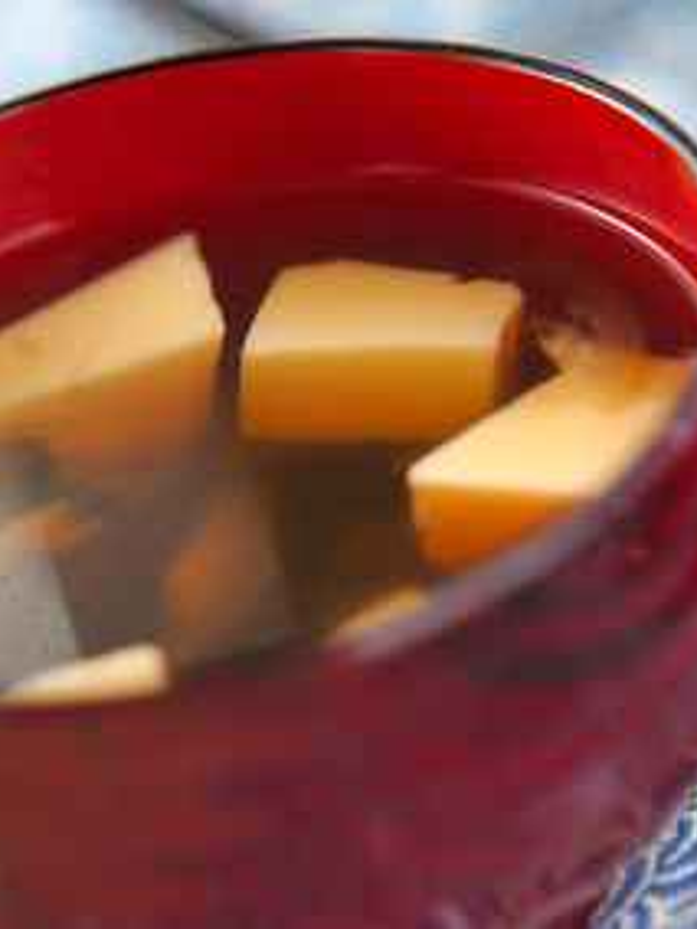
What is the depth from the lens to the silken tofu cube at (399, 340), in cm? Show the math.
Edge pixels: (242, 347), (516, 365)
Physical span parallel to the image plane ~ 2.8 cm
Span in pixels = sqrt((516 - 242)**2 + (365 - 347)**2) = 275 px
Focal length ~ 5700 px
Distance = focal length * physical span / span in pixels = 5700 * 2.8 / 275 = 58.0 cm
